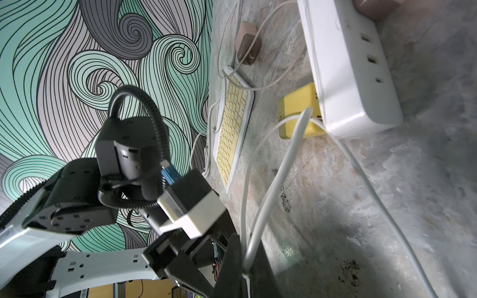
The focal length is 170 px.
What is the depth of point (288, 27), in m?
0.19
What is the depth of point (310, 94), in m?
0.14
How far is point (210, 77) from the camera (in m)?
0.56
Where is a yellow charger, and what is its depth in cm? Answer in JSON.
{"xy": [302, 98], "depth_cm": 14.4}
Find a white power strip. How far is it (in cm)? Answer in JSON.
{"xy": [360, 107], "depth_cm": 8.6}
